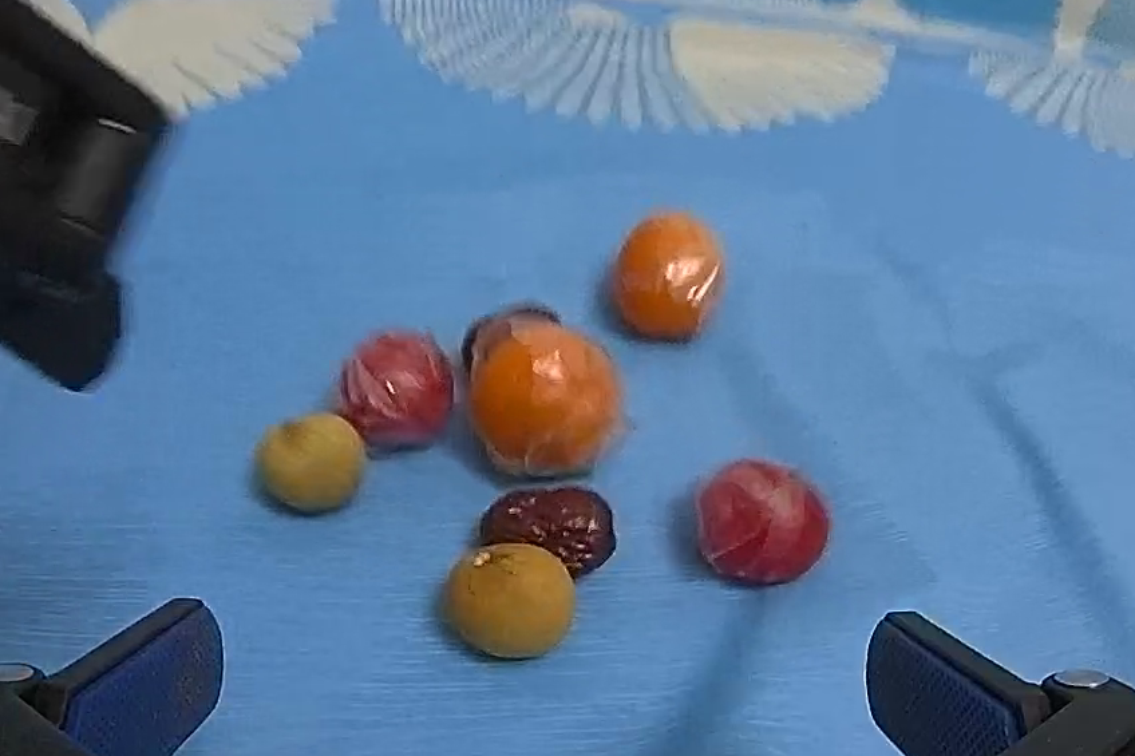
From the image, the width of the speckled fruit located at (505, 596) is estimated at twenty-nine millimetres.
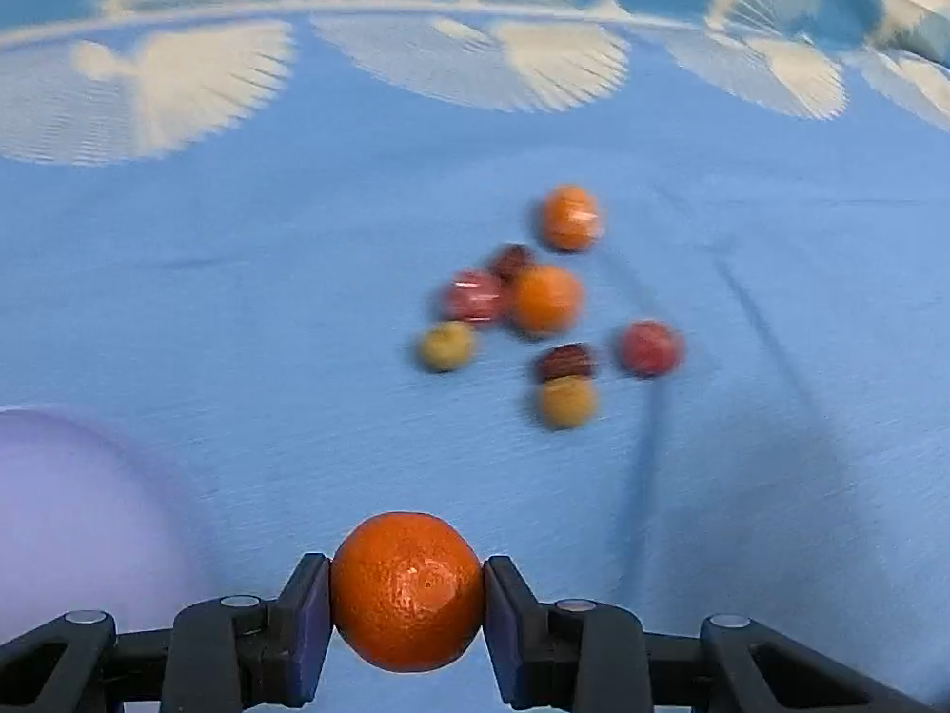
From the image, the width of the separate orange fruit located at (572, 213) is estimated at thirty-seven millimetres.
